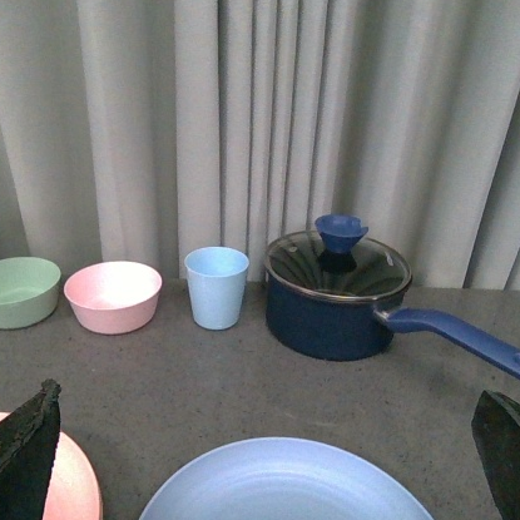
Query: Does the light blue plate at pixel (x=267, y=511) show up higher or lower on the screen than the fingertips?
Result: The light blue plate at pixel (x=267, y=511) is lower in the 2D image.
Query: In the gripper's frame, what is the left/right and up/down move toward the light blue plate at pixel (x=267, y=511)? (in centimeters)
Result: Move 2.7 centimeters to the right and 27.2 centimeters down.
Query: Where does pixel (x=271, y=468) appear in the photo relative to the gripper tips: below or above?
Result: Pixel (x=271, y=468) appears below the gripper tips in the photo.
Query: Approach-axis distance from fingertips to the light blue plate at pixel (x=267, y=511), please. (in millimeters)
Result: About 175 millimeters.
